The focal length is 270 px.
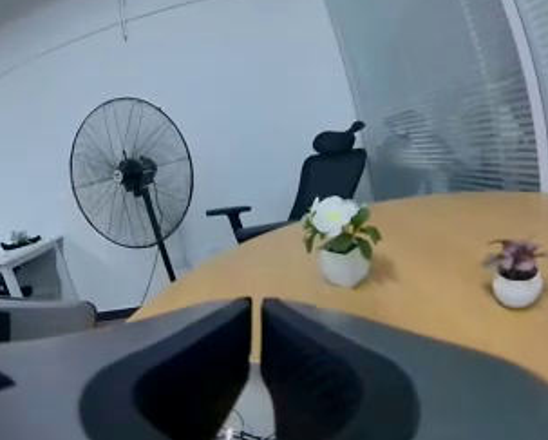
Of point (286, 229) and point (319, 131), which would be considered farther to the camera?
point (319, 131)

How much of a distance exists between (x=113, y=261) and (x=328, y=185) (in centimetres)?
163.0

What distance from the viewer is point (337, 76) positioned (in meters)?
1.59

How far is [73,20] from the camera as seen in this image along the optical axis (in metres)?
1.41

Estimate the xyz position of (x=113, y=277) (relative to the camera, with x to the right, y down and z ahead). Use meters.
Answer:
(-1.201, 0.474, 1.896)

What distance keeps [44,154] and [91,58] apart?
31.95 inches

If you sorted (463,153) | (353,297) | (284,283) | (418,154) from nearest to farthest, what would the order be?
(353,297), (284,283), (463,153), (418,154)

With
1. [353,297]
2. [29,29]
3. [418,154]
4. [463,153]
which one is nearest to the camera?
[353,297]

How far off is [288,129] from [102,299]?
6.275 ft

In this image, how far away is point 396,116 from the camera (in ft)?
3.72

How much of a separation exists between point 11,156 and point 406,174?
9.057 feet

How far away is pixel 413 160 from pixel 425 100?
294 millimetres

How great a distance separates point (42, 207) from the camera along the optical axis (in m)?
1.72

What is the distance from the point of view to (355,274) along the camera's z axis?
1.466 feet

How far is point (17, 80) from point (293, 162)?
230.7 centimetres

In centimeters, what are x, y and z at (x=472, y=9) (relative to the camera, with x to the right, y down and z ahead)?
(58.2, -56.2, 53.0)

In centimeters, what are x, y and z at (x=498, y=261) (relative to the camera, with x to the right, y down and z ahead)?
(27.8, 6.3, 29.3)

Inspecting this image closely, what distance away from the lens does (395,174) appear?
132.6 centimetres

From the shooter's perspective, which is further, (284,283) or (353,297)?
(284,283)

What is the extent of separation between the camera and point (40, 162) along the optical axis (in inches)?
64.60

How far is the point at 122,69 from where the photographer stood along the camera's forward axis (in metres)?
1.54

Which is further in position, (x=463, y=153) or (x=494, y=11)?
(x=463, y=153)

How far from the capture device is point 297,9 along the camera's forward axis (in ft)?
4.97
